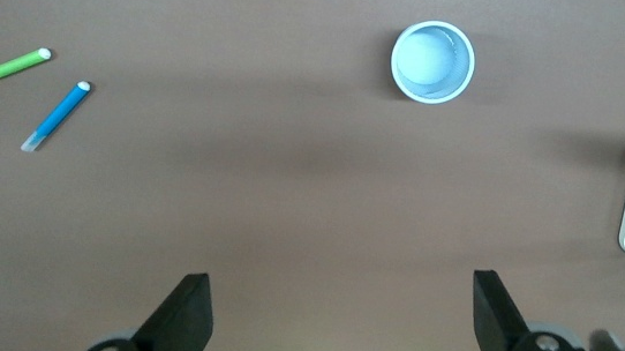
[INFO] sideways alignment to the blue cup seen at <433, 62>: 9.4 centimetres to the right
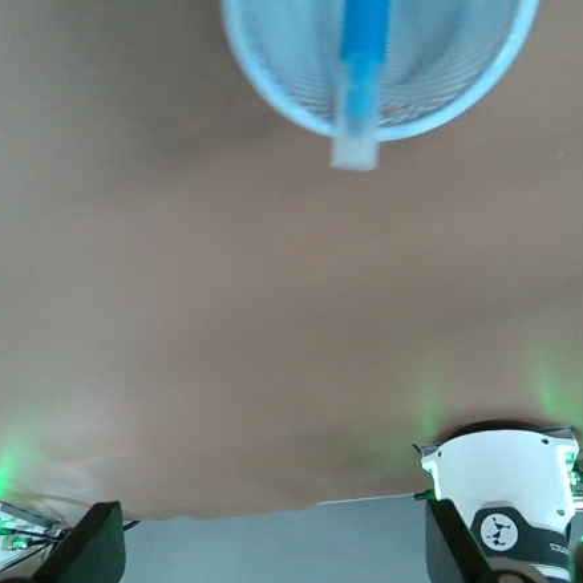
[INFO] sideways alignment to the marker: 2.9 centimetres to the right
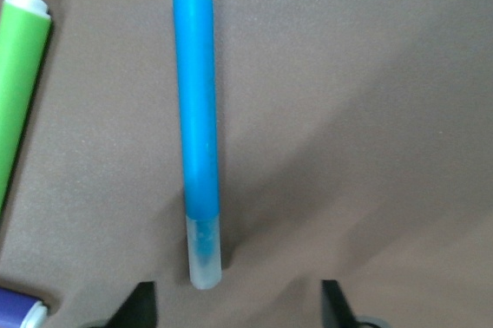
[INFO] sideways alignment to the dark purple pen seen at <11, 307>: 10.5 centimetres to the left
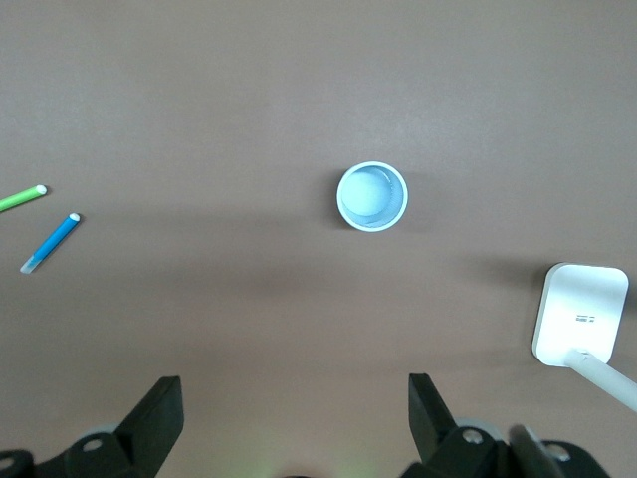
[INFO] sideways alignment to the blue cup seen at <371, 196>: 9.2 centimetres to the right
